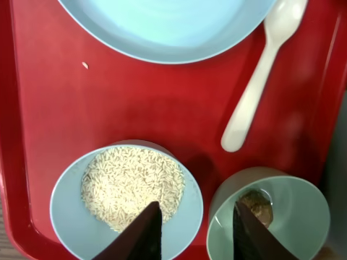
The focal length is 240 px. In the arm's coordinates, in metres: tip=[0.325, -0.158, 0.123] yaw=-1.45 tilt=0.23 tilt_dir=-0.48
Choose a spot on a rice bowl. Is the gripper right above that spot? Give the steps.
Rice bowl: pixel (127, 206)
Going straight down, the gripper lands at: (179, 130)
Gap right in the picture ≈ -0.051 m
Gap up in the picture ≈ -0.071 m
Picture right, in the arm's axes = (cos(yaw), sin(yaw)) = (cos(-1.45), sin(-1.45)) = (0.121, -0.993)
Picture up, in the arm's axes = (-sin(yaw), cos(yaw)) = (0.993, 0.121)
Move = gap right × picture right + gap up × picture up = -0.051 × (0.121, -0.993) + (-0.071) × (0.993, 0.121) = (-0.077, 0.042) m
New position = tip + move = (0.325, -0.158) + (-0.077, 0.042) = (0.248, -0.116) m
Distance to move = √((-0.077)² + 0.042²) = 0.088 m
Lined up (within 0.02 m)? 0.088 ≥ 0.02, so no
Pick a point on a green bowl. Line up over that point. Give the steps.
Green bowl: pixel (293, 210)
Going straight down, the gripper lands at: (179, 130)
Gap right in the picture ≈ 0.124 m
Gap up in the picture ≈ -0.094 m
Picture right, in the arm's axes = (cos(yaw), sin(yaw)) = (cos(-1.45), sin(-1.45)) = (0.121, -0.993)
Picture up, in the arm's axes = (-sin(yaw), cos(yaw)) = (0.993, 0.121)
Move = gap right × picture right + gap up × picture up = 0.124 × (0.121, -0.993) + (-0.094) × (0.993, 0.121) = (-0.078, -0.135) m
New position = tip + move = (0.325, -0.158) + (-0.078, -0.135) = (0.247, -0.293) m
Distance to move = √((-0.078)² + (-0.135)²) = 0.156 m
Lined up to begin with (within 0.02 m)? 0.156 ≥ 0.02, so no
